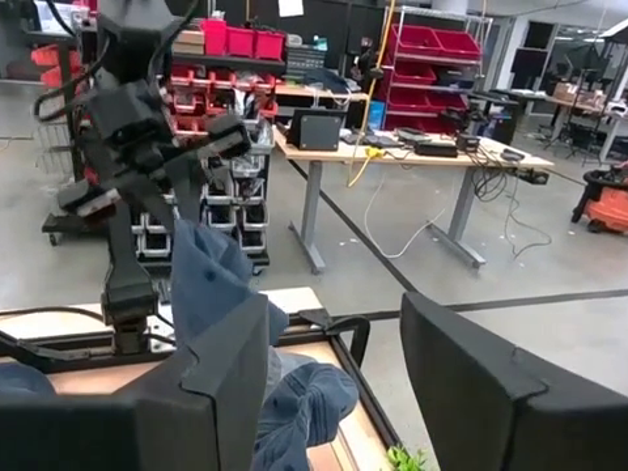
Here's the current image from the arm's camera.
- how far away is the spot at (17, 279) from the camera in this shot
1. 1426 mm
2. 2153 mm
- 2. 2153 mm
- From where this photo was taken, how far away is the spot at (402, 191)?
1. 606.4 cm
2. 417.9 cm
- 2. 417.9 cm
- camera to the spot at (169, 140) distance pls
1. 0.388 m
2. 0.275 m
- 1. 0.388 m
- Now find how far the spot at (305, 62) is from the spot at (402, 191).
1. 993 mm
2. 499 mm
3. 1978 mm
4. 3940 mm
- 3. 1978 mm
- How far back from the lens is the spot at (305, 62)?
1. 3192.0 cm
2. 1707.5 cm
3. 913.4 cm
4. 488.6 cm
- 4. 488.6 cm
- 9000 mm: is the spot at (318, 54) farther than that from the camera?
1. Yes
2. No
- 2. No
